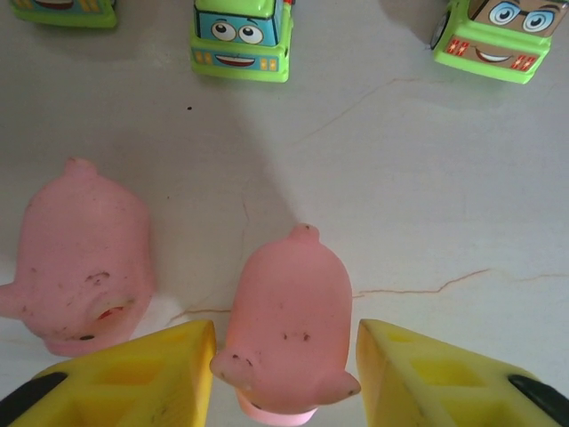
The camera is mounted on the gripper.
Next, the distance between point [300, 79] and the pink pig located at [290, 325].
Around 0.076 meters.
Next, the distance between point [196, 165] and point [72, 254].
Around 0.044 meters.
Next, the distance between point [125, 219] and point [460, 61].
Around 0.105 meters.
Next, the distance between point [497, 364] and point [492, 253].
Around 0.048 meters.
